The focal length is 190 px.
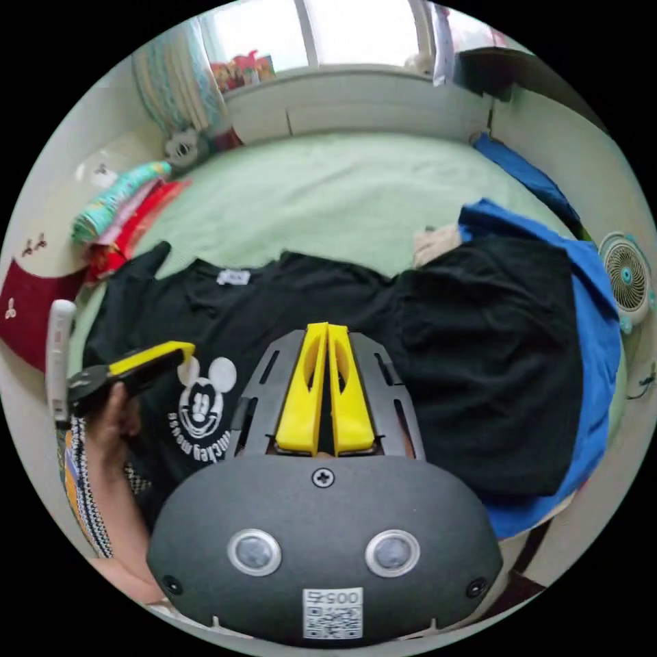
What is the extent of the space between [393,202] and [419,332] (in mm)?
304

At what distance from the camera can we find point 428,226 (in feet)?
0.922

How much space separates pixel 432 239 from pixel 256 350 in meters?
0.260

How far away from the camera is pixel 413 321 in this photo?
190 millimetres

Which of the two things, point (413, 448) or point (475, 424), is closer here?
point (413, 448)

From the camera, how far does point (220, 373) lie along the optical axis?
0.224 metres

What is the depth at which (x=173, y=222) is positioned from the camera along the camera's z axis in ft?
1.466

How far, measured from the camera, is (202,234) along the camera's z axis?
0.353 meters

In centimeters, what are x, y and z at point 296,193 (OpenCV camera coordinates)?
(-8.1, -32.8, 37.6)

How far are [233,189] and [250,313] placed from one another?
505 millimetres

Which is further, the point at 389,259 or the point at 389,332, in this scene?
the point at 389,259

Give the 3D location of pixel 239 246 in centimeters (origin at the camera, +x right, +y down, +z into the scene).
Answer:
(-16.9, -16.1, 31.0)

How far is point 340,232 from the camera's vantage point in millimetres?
294

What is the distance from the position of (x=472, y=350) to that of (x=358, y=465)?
12.2cm

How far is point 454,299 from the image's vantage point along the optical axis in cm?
14.1

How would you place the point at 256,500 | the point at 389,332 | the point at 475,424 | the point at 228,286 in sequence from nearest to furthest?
the point at 256,500 < the point at 475,424 < the point at 389,332 < the point at 228,286

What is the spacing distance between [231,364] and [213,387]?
0.041 metres

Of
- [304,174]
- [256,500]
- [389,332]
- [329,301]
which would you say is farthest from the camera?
[304,174]

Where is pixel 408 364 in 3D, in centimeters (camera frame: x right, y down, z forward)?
(7.6, 2.9, 17.9)

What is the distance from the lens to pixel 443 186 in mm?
355

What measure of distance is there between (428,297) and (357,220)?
21.8cm

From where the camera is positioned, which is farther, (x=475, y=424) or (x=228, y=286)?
(x=228, y=286)

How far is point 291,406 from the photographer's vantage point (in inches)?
2.75
